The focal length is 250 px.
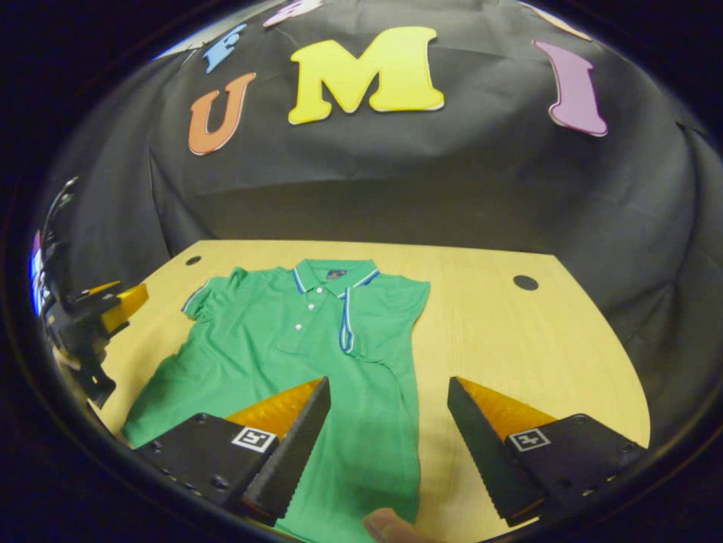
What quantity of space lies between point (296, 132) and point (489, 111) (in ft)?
1.347

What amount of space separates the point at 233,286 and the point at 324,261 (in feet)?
0.671

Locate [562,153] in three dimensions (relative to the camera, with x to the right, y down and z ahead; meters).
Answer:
(0.384, -0.274, 0.286)

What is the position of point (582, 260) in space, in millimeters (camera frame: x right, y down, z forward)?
(534, -37, 398)

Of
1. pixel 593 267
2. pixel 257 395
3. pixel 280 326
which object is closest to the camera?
pixel 257 395

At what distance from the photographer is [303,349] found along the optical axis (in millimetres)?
306

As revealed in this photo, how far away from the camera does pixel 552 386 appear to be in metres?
0.200

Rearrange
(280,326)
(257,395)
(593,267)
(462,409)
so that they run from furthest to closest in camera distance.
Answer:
(593,267) → (280,326) → (257,395) → (462,409)

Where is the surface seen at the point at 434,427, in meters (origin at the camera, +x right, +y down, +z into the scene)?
(0.074, 0.191, 0.198)

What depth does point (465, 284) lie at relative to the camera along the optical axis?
0.405 metres

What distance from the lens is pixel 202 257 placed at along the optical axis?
608 millimetres

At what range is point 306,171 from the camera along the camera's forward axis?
492mm

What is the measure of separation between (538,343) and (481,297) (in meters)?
0.137

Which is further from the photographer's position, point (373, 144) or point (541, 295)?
point (373, 144)

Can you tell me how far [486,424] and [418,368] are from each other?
205 millimetres

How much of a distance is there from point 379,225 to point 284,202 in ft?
0.811

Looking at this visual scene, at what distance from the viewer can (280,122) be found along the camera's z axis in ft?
1.458

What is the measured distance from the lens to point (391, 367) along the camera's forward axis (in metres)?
0.267

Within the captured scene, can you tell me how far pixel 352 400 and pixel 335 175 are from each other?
469mm

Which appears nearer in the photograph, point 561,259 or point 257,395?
point 257,395

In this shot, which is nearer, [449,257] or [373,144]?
[373,144]

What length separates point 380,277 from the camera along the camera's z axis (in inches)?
17.34

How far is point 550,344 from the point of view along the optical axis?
258 mm
